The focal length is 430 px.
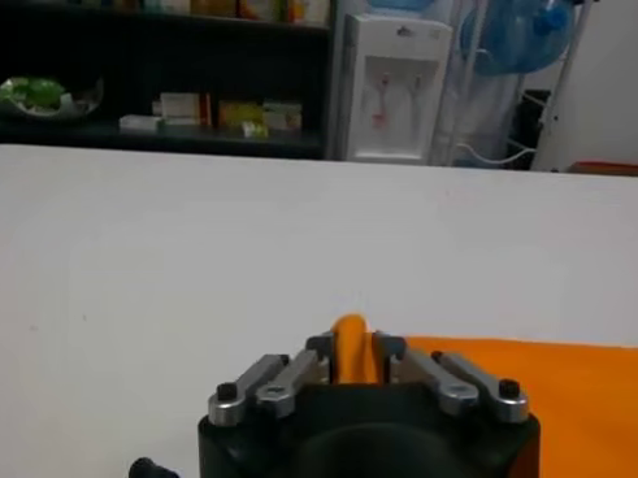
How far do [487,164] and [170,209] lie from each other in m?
1.611

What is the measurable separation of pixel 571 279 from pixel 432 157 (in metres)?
1.571

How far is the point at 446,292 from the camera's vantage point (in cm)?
27.1

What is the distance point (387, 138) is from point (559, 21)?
603 millimetres

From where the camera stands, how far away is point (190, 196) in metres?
0.365

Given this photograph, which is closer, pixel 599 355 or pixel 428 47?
pixel 599 355

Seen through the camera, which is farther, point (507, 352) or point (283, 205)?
point (283, 205)

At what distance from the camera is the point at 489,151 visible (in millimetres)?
1894

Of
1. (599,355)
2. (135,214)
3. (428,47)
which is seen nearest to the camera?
(599,355)

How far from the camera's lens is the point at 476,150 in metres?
1.893

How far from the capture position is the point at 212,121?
1.659 meters

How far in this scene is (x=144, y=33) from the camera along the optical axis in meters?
1.569

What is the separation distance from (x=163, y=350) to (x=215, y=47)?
161.9 centimetres

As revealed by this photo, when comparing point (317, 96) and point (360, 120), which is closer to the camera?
point (360, 120)

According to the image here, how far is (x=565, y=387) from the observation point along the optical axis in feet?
0.694

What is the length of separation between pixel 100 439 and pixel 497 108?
6.423ft

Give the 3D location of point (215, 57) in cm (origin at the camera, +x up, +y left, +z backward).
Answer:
(68.3, 39.1, -162.5)

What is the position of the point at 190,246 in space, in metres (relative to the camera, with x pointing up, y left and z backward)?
(-0.005, 0.089, -0.299)

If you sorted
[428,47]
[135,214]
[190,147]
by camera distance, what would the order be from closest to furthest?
[135,214] < [428,47] < [190,147]

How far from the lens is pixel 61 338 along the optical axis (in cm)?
22.0

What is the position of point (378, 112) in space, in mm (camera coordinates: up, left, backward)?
(425, -202, -1434)

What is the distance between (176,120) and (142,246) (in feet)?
4.756

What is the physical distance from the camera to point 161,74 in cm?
164.3
